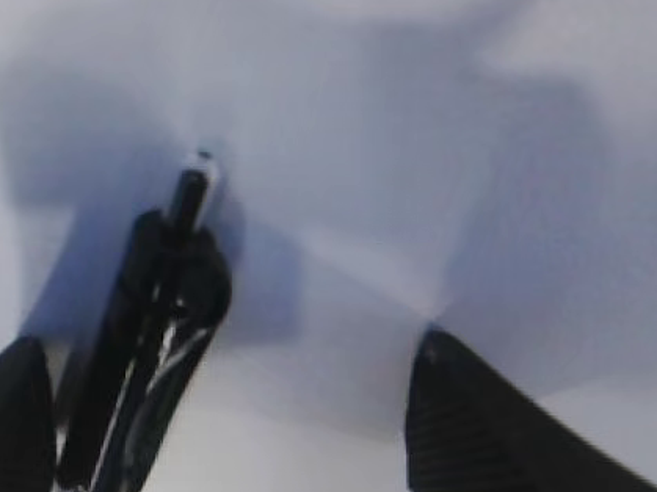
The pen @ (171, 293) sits 2.1 cm from the gripper's fingertips.
